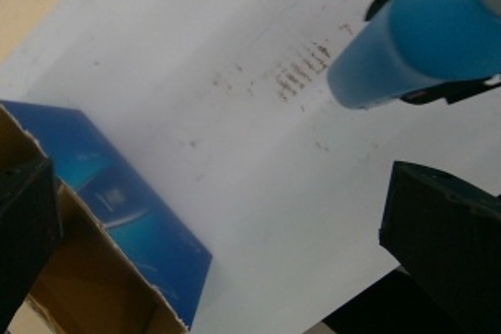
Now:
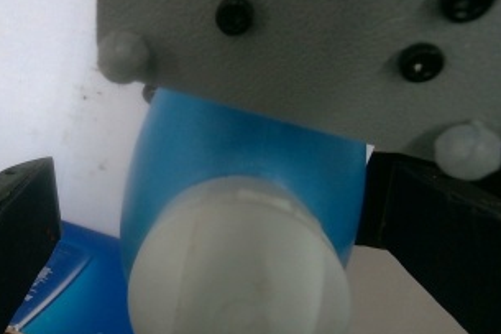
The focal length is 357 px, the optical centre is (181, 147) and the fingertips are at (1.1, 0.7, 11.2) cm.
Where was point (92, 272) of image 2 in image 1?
[151, 221]
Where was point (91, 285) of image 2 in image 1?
[148, 232]
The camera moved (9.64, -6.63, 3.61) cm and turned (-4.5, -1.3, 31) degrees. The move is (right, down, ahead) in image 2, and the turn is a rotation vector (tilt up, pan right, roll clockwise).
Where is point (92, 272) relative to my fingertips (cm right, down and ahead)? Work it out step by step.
In image 1: (151, 221)
Lens distortion: small
With the camera's turn undone = (151, 221) rotated by (4.5, 1.3, -31) degrees = (194, 196)
Disparity in x = 194 - 92 = 102 px
Pixels from centre = 194 - 181 = 13 px
Depth = (focal length * move right - pixels from centre * move ahead) / disparity = (357 * 9.64 - 13 * 3.61) / 102 = (3441.48 - 46.93) / 102 = 3394.55 / 102 = 33.3 cm
Right of the camera = (x - centre x) * depth / focal length = (92 - 181) * 33.3 / 357 = -8.3 cm
Down from the camera = (y - centre y) * depth / focal length = (272 - 147) * 33.3 / 357 = 11.7 cm
Offset = (right, down, depth) - fingertips = (-8.3, 11.7, 33.3) - (1.1, 0.7, 11.2) = (-9.4, 11.0, 22.1) cm
Would closing now pinch that exact spot? no
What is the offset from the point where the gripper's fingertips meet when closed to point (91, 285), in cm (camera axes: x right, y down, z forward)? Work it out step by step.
In image 1: (148, 232)
Lens distortion: small
With the camera's turn undone = (148, 232) rotated by (4.5, 1.3, -31) degrees = (197, 207)
Disparity in x = 197 - 91 = 106 px
Pixels from centre = 197 - 181 = 16 px
Depth = (focal length * move right - pixels from centre * move ahead) / disparity = (357 * 9.64 - 16 * 3.61) / 106 = (3441.48 - 57.76) / 106 = 3383.72 / 106 = 31.9 cm
Right of the camera = (x - centre x) * depth / focal length = (91 - 181) * 31.9 / 357 = -8.0 cm
Down from the camera = (y - centre y) * depth / focal length = (285 - 147) * 31.9 / 357 = 12.3 cm
Offset = (right, down, depth) - fingertips = (-8.0, 12.3, 31.9) - (1.1, 0.7, 11.2) = (-9.1, 11.6, 20.7) cm
Would closing now pinch that exact spot? no
